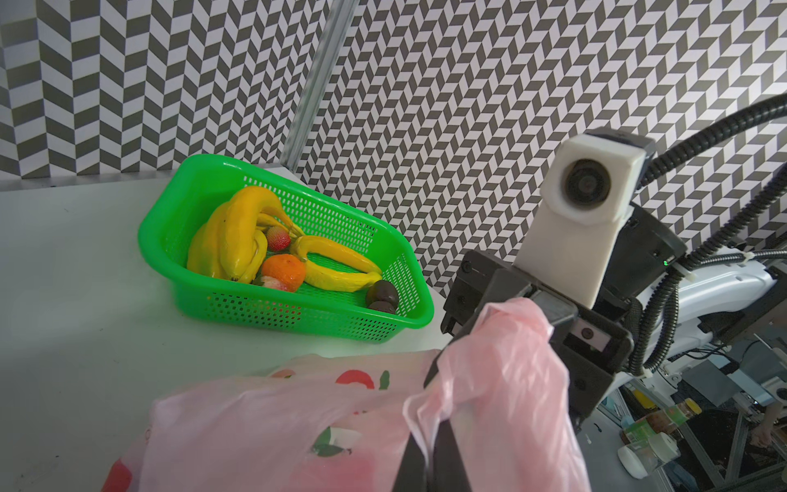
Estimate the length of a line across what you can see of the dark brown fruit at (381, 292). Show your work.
Real span ≈ 5.8 cm
Edge pixels: (367, 291), (399, 295)
Span in the image = sqrt((399 - 367)^2 + (295 - 291)^2) = 32 px
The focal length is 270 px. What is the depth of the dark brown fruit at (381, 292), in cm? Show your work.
Depth = focal length * real span / span in the image = 270 * 5.8 / 32 = 48.9 cm
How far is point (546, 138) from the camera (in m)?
0.602
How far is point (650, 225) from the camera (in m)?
0.198
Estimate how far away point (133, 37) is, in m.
0.359
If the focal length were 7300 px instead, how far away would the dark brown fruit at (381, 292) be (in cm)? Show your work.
Depth = focal length * real span / span in the image = 7300 * 5.8 / 32 = 1323.1 cm
